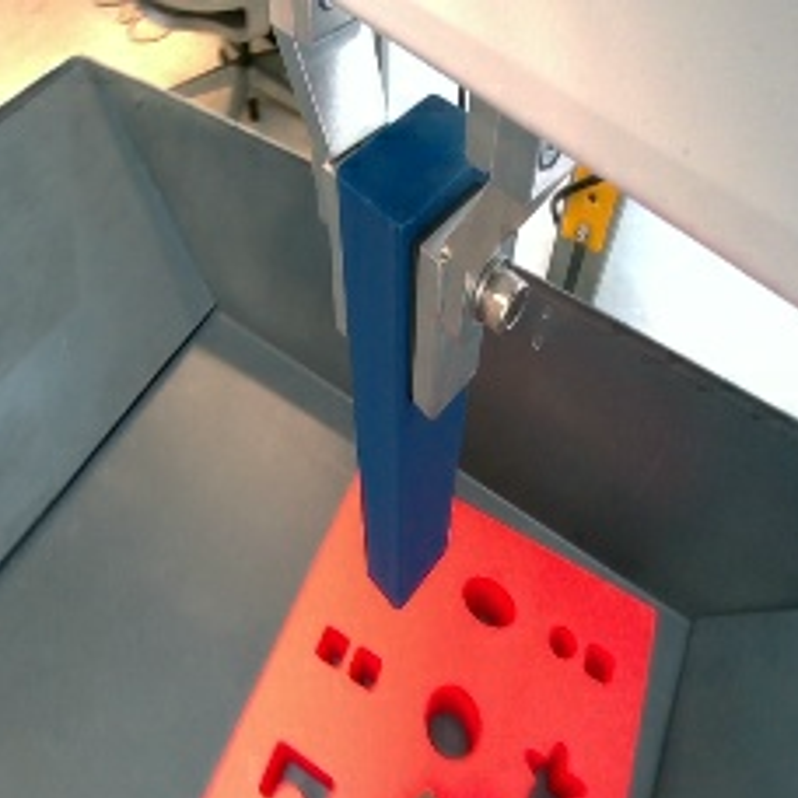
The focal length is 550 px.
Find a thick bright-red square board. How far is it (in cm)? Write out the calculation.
Pixel: (544, 663)
Edge pixels: (259, 679), (635, 742)
Apparent size = √((635 - 259)² + (742 - 679)²) = 381 px
Actual size ≈ 24.5 cm
Distance from the camera = focal length · actual size / apparent size = 550 · 24.5 / 381 = 35.4 cm
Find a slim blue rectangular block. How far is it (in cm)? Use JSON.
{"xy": [414, 173], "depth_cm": 12.3}
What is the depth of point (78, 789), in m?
0.377
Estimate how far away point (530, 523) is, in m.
0.471
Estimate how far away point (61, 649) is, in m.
0.419
